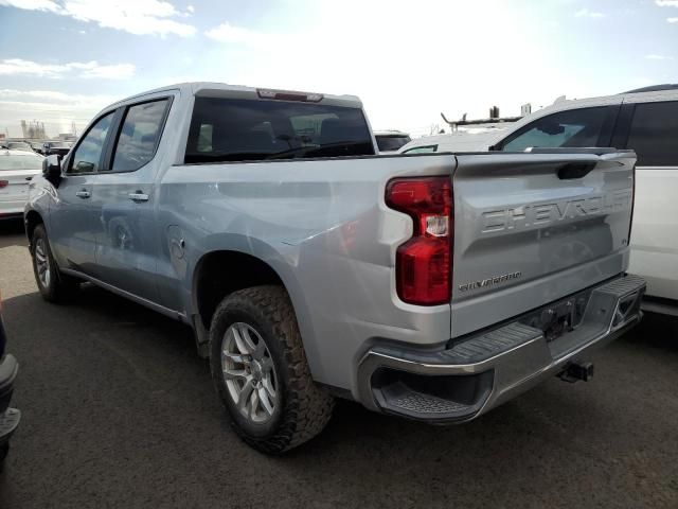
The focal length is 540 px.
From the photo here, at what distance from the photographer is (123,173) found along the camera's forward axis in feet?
12.4

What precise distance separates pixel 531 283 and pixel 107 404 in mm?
2546

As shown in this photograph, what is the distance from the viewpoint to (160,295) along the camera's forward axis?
3490 millimetres

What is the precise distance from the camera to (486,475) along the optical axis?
8.29 ft

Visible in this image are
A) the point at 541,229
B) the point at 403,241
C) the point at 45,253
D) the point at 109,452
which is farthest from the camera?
the point at 45,253

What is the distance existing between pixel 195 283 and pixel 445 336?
1617 millimetres

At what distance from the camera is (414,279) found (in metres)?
1.95

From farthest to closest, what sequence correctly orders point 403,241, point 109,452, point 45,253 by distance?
point 45,253 → point 109,452 → point 403,241

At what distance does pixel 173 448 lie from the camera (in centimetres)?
280

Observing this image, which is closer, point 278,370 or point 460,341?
point 460,341

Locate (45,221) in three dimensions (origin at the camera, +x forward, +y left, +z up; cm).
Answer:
(516, 280, 32)

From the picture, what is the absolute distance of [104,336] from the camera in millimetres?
4504

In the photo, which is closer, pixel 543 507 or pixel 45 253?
pixel 543 507

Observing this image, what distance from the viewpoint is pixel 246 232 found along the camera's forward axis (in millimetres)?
2551

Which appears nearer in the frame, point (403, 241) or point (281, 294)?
point (403, 241)

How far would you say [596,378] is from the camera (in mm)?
3611

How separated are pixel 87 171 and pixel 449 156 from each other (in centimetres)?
350

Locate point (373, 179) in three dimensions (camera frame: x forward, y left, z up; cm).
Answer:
(200, -13, 28)

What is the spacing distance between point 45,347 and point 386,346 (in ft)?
11.1

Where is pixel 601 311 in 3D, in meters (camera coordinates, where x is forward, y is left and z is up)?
(2.72, -1.32, -0.28)

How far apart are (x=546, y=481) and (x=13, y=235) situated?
10798 millimetres

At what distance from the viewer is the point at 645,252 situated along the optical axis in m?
3.96

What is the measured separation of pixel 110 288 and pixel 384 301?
295 centimetres
